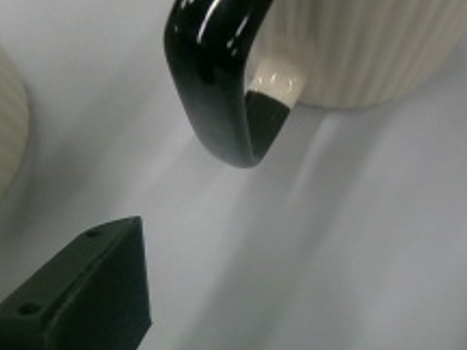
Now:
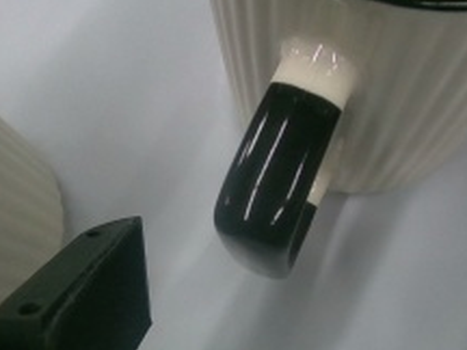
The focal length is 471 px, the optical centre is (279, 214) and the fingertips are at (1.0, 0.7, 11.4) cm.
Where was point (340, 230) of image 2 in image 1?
[316, 150]
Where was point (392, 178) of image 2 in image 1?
[369, 89]
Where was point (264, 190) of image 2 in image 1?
[215, 22]
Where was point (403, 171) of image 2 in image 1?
[380, 80]
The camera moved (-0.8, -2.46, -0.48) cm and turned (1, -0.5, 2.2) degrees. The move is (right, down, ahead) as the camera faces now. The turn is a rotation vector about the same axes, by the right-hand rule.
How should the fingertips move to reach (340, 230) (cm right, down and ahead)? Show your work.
Match in image 1: (316, 150)
Lens distortion: small
Without the rotation = (316, 150) rotated by (-1, 0.5, -2.2) degrees = (318, 157)
Parallax in y = 157 - 230 = -73 px
Pixels from centre = 157 - 214 = -57 px
Depth = (focal length × move down - pixels from centre × move ahead) / parallax = (471 × (-2.46) - (-57) × (-0.48)) / (-73) = (-1158.66 - 27.36) / (-73) = -1186.02 / (-73) = 16.2 cm
Right of the camera = (x - centre x) × depth / focal length = (340 - 279) × 16.2 / 471 = 2.1 cm
Down from the camera = (y - centre y) × depth / focal length = (230 - 214) × 16.2 / 471 = 0.6 cm
From the fingertips = (right, down, depth) - fingertips = (2.1, 0.6, 16.2) - (1.0, 0.7, 11.4) = (1.1, -0.1, 4.8) cm
Between the fingers? no
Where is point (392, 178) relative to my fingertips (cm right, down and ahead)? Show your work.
Match in image 1: (369, 89)
Lens distortion: small
Without the rotation = (369, 89) rotated by (-1, 0.5, -2.2) degrees = (368, 94)
Parallax in y = 94 - 178 = -84 px
Pixels from centre = 94 - 214 = -120 px
Depth = (focal length × move down - pixels from centre × move ahead) / parallax = (471 × (-2.46) - (-120) × (-0.48)) / (-84) = (-1158.66 - 57.6) / (-84) = -1216.26 / (-84) = 14.5 cm
Right of the camera = (x - centre x) × depth / focal length = (392 - 279) × 14.5 / 471 = 3.5 cm
Down from the camera = (y - centre y) × depth / focal length = (178 - 214) × 14.5 / 471 = -1.1 cm
From the fingertips = (right, down, depth) - fingertips = (3.5, -1.1, 14.5) - (1.0, 0.7, 11.4) = (2.5, -1.8, 3.1) cm
Between the fingers? no
